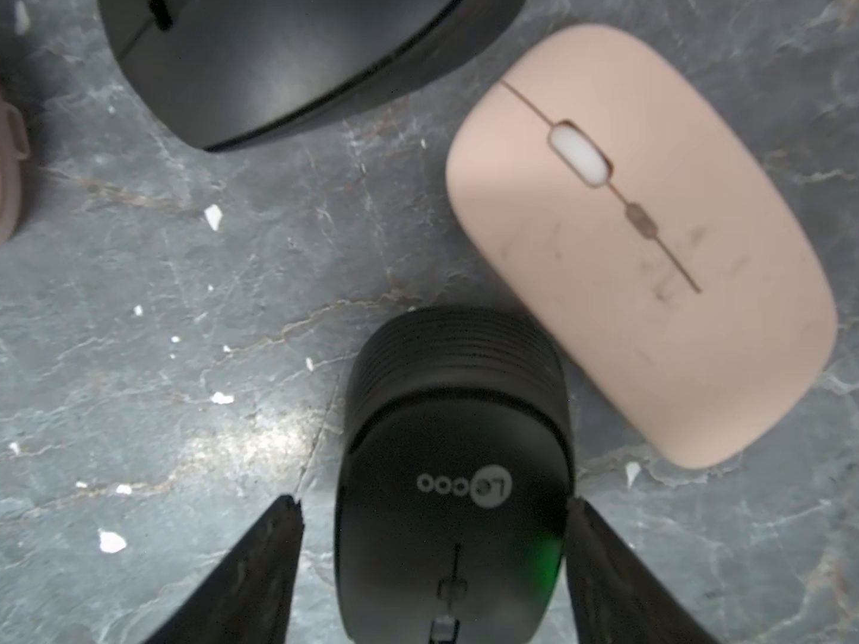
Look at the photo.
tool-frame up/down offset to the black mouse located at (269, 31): up 9.5 cm
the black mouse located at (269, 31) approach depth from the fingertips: 2.6 cm
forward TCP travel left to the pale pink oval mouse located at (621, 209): 2.0 cm
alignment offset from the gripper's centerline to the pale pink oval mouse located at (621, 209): right 3.8 cm; up 6.4 cm
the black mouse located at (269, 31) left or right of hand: left
